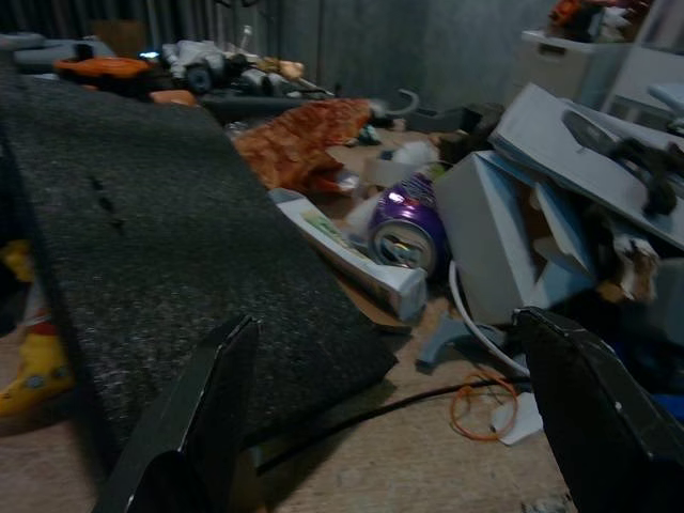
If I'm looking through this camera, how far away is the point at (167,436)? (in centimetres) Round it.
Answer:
7
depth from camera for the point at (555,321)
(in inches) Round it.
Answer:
4
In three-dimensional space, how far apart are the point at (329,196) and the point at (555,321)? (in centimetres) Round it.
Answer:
33
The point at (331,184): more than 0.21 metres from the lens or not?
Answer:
Yes
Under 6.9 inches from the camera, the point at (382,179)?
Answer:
No
